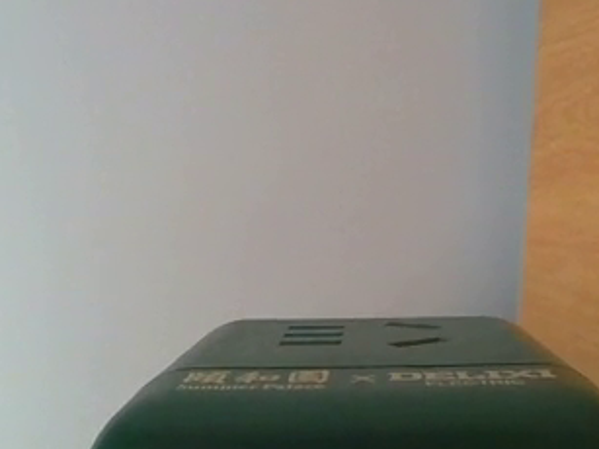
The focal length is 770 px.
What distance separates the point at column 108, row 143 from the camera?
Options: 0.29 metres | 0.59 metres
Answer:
0.59 metres
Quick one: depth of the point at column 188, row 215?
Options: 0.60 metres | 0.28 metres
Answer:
0.60 metres
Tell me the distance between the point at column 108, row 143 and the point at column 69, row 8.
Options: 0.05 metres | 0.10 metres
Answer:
0.10 metres
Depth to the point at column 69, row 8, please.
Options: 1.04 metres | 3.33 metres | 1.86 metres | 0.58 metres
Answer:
0.58 metres
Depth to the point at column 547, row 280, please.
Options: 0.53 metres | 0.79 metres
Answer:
0.53 metres
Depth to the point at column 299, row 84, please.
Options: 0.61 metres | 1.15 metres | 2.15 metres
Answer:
0.61 metres
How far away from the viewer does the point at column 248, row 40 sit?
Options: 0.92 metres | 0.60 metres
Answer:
0.60 metres
